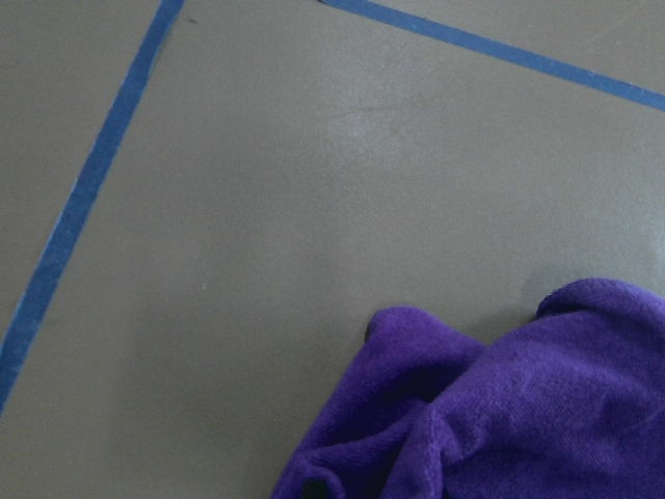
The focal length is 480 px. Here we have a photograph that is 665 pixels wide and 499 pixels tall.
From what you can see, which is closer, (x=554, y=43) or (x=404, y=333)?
(x=404, y=333)

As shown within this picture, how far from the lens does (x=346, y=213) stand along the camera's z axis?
8.28 inches

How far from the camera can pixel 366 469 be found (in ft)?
0.50

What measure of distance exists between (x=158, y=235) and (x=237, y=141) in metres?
0.05

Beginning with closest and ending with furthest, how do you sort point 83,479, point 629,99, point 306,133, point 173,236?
point 83,479 → point 173,236 → point 306,133 → point 629,99

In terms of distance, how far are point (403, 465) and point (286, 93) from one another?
0.537ft

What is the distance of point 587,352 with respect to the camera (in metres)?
0.17

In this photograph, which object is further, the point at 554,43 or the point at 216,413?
the point at 554,43

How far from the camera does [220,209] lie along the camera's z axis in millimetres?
201

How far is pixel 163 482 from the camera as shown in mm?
168

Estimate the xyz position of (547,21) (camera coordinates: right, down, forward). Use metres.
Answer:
(0.118, -0.125, 0.264)

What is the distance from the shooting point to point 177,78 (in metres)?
0.22

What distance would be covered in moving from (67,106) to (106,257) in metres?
0.07

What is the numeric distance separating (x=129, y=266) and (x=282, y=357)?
0.228 ft

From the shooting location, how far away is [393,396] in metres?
0.17

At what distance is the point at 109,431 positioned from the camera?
169 mm

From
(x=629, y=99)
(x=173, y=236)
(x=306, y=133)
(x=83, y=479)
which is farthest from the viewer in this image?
(x=629, y=99)

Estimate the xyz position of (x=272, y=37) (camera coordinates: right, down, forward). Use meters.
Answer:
(-0.029, -0.101, 0.230)

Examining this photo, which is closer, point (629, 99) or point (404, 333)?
point (404, 333)

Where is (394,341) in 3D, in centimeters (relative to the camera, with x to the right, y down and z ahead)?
(2.3, 3.5, 18.0)

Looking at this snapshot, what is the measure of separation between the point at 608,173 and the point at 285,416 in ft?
0.64

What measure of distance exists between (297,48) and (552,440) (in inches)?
7.74

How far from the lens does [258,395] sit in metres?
0.18
